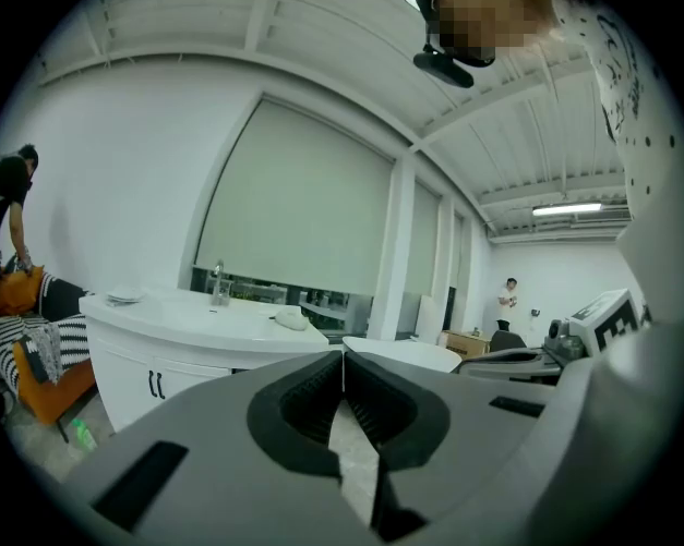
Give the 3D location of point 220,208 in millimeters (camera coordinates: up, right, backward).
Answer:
(440, -827, -933)

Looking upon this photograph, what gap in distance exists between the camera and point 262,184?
1.053m

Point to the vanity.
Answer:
[154, 371]

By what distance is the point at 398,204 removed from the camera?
155.6 cm

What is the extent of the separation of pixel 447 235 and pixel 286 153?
2165 mm

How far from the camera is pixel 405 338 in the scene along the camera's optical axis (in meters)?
2.000

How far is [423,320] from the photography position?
84.07 inches

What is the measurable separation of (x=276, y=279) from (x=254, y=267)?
0.177 m

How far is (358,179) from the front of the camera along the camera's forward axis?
144.4cm

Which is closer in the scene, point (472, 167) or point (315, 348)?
point (315, 348)

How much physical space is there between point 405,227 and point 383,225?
0.221 metres

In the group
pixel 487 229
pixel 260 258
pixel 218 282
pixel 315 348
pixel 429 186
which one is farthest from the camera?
pixel 487 229

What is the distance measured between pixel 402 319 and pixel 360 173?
183.4 cm

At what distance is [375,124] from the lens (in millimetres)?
1325

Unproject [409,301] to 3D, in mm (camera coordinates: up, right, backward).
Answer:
(-390, 926, -2149)

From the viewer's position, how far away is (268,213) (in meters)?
1.095

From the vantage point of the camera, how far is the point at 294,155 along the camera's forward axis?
114.4 centimetres

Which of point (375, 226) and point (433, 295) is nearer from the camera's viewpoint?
point (375, 226)
